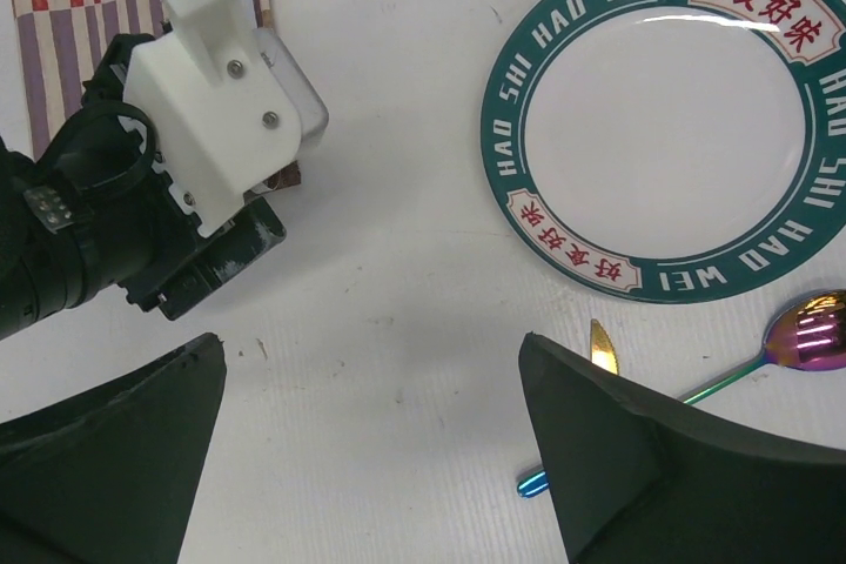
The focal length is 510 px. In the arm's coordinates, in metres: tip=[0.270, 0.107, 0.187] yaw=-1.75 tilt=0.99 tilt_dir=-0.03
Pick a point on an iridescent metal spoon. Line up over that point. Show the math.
Iridescent metal spoon: at (818, 329)
Spot straight below the gripper: (436, 332)
Offset right in the picture ≈ 0.203 m
Offset up in the picture ≈ 0.001 m
Picture right, in the arm's axes = (cos(yaw), sin(yaw)) = (cos(-1.75), sin(-1.75)) = (-0.178, -0.984)
Picture up, in the arm's axes = (-sin(yaw), cos(yaw)) = (0.984, -0.178)
Move = offset right × picture right + offset up × picture up = 0.203 × (-0.178, -0.984) + 0.001 × (0.984, -0.178) = (-0.035, -0.200) m
Goal = tip + move = (0.270, 0.107) + (-0.035, -0.200) = (0.235, -0.093) m
Length of the move = √((-0.035)² + (-0.200)²) = 0.203 m
Lined up to begin with (within 0.02 m)? 0.203 ≥ 0.02, so no
